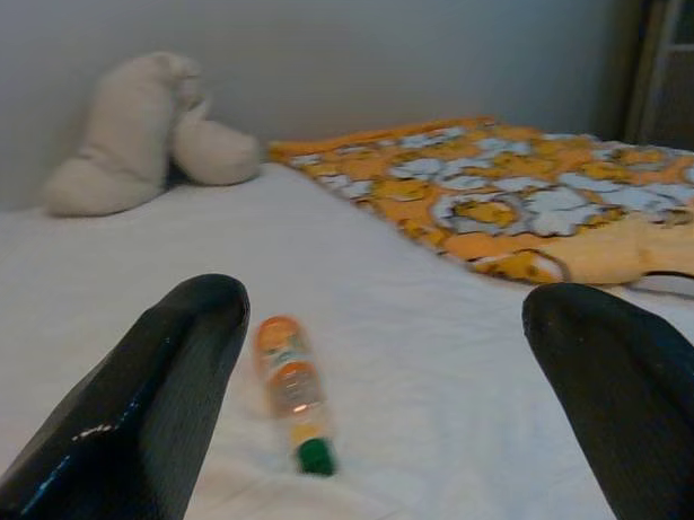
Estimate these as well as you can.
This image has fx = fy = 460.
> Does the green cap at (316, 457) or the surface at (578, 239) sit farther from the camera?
the surface at (578, 239)
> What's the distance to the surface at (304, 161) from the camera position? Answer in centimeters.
117.6 cm
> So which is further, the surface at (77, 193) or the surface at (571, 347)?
the surface at (77, 193)
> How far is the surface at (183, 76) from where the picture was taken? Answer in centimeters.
100.7 cm
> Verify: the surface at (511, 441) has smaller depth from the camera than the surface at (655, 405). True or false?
false
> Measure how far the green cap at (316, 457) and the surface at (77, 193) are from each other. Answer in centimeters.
84.4 cm
